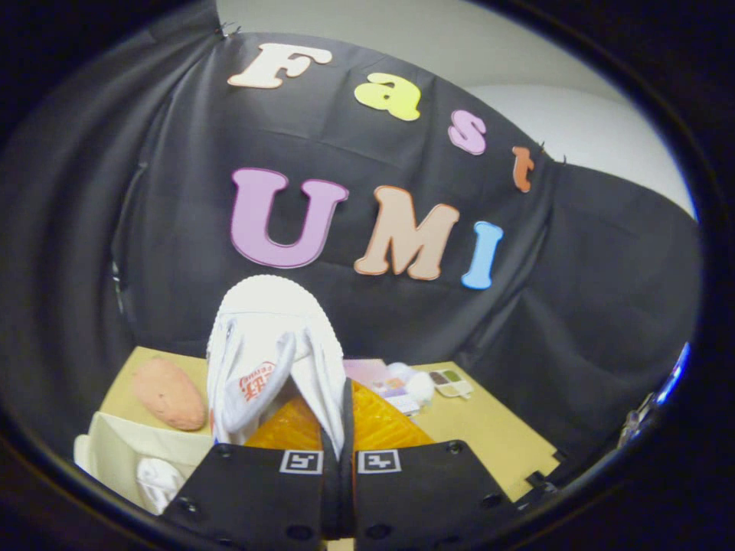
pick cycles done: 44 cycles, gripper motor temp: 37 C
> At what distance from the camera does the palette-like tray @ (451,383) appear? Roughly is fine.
approx. 0.77 meters
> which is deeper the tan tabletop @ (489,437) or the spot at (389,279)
the spot at (389,279)
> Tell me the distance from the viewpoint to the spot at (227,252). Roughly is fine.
approx. 0.63 meters
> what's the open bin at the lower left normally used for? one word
Storage
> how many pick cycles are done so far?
44 pick cycles are done so far.
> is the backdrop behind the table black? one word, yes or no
Yes
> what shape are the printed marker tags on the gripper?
The marker tags are square.
